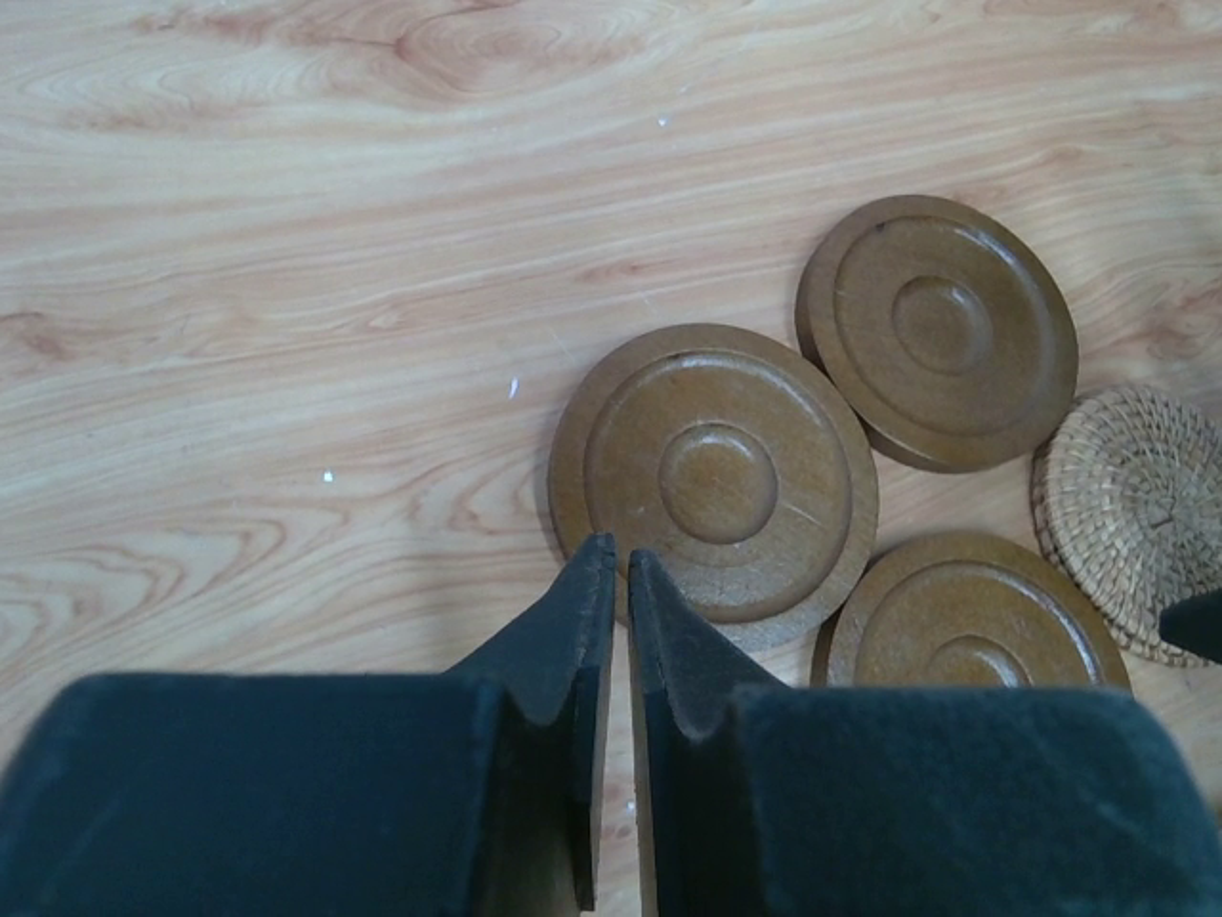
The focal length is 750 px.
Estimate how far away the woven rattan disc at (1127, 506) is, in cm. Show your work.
Actual size ≈ 9.8 cm
Edges: (1127, 386), (1127, 648)
Size in pixels = 648 - 386 = 262 px
Distance from the camera = focal length × actual size / size in pixels = 750 × 9.8 / 262 = 28.1 cm
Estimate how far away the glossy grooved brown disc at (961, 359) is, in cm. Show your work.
Actual size ≈ 10.9 cm
Edges: (851, 213), (1030, 450)
Size in pixels = √((1030 - 851)² + (450 - 213)²) = 297 px
Distance from the camera = focal length × actual size / size in pixels = 750 × 10.9 / 297 = 27.5 cm
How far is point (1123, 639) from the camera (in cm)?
25.7
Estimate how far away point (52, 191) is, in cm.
23.6
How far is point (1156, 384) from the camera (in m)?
0.298
